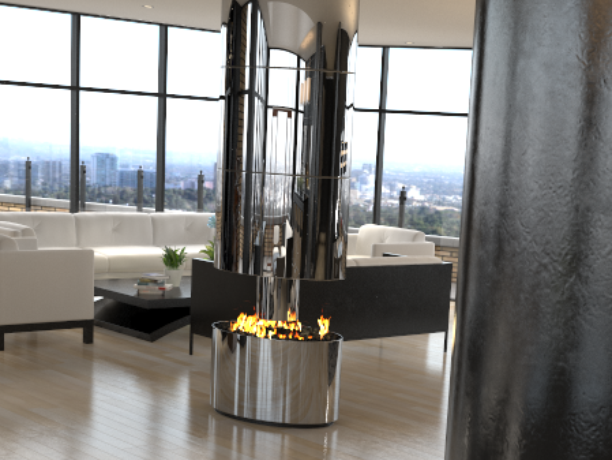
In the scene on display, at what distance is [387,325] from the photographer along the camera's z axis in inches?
376

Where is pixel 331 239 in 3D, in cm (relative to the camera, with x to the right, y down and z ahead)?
(15, 6, 704)

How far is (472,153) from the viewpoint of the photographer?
2.22 m

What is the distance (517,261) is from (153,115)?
1087 cm

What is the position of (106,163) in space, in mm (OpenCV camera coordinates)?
(-1986, -650, 12443)

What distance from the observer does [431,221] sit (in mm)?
13466

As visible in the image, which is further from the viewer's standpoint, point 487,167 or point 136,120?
point 136,120

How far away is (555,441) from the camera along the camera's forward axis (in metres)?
2.06

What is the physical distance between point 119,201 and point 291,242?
5852mm

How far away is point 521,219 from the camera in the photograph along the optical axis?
6.87 ft

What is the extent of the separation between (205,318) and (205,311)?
2.0 inches

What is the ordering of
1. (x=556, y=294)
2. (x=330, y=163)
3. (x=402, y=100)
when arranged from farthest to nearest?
(x=402, y=100) → (x=330, y=163) → (x=556, y=294)

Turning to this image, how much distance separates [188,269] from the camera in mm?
12047

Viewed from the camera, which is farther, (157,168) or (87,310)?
(157,168)

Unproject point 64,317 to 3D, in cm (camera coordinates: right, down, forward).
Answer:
(-186, 68, 947)

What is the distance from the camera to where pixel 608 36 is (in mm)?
1995

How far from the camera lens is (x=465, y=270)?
7.31ft

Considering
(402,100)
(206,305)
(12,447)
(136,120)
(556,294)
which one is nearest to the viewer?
(556,294)

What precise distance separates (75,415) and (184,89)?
6.29 m

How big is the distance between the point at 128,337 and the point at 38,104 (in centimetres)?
303

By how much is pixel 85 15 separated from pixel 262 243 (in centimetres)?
580

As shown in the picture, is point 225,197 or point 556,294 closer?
point 556,294

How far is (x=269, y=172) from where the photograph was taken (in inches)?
277
